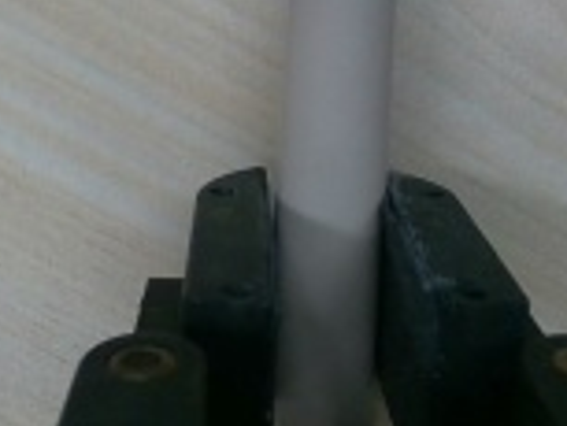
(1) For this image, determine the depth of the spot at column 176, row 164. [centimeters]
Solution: Maybe 11.3 cm.
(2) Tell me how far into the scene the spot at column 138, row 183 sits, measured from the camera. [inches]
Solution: Roughly 4.5 in from the viewpoint.
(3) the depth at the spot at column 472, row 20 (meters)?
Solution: Somewhere near 0.112 m.
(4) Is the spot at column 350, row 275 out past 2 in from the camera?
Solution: Yep
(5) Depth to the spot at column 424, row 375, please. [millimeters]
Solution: 75 mm.
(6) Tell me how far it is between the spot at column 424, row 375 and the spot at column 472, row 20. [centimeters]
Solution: Around 5.8 cm.
